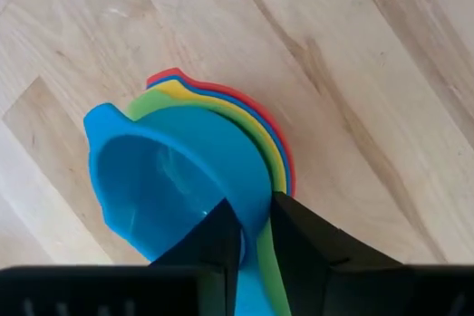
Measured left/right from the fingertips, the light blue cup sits 2.7 cm to the left.
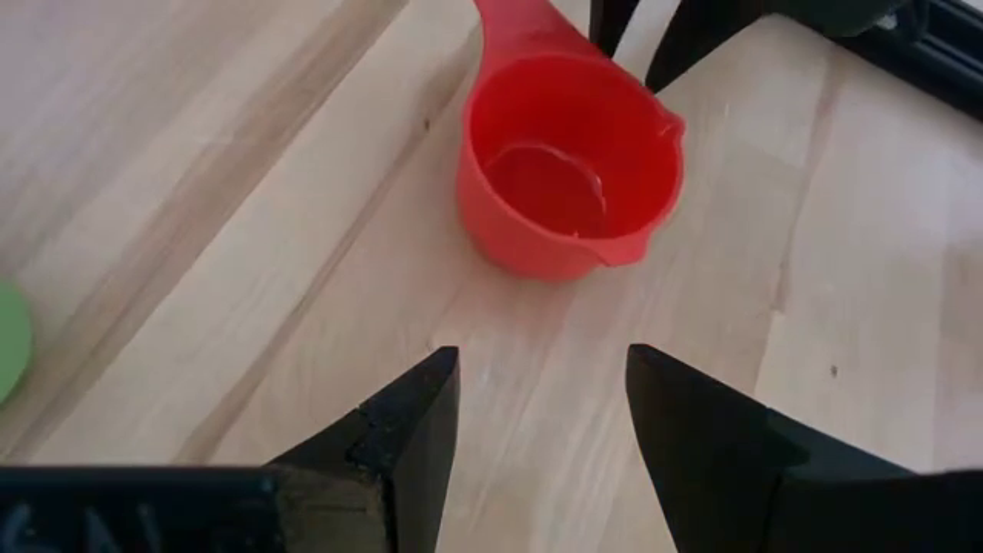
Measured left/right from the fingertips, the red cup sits 2.6 cm to the right.
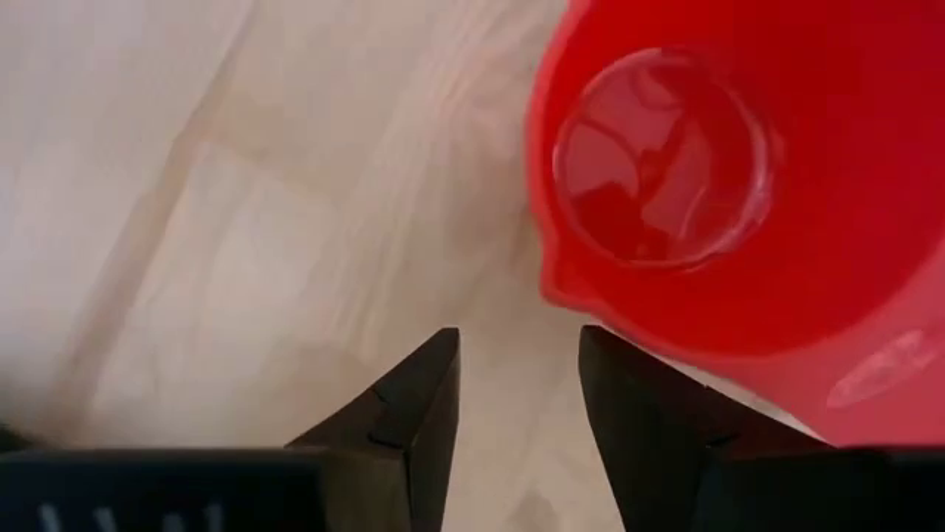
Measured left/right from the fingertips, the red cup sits 5.9 cm to the right.
